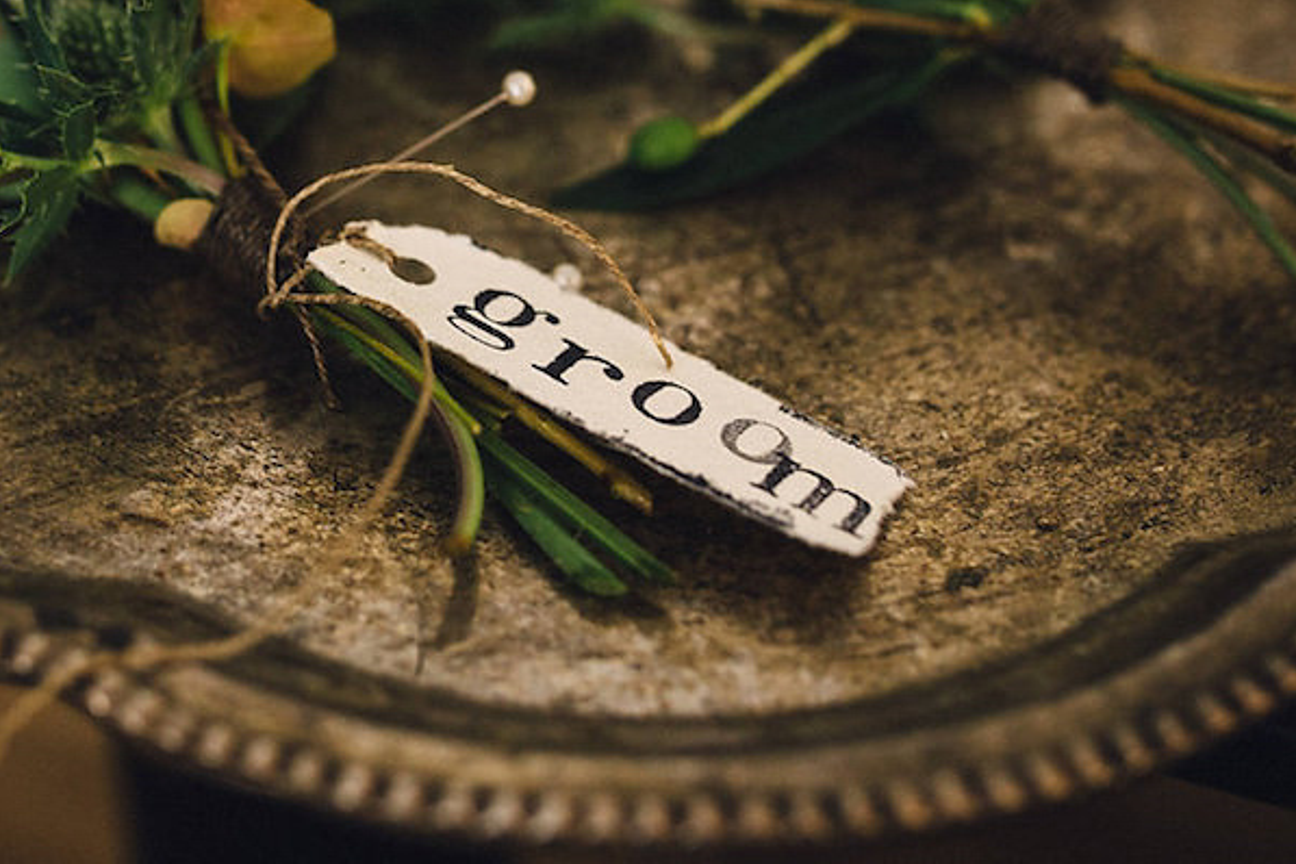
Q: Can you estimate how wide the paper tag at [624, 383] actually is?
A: 0.012 m
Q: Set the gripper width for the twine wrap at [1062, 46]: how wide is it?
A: 0.008 m
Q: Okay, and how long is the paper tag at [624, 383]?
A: 0.062 m
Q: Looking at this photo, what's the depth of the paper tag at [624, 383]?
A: 0.215 m
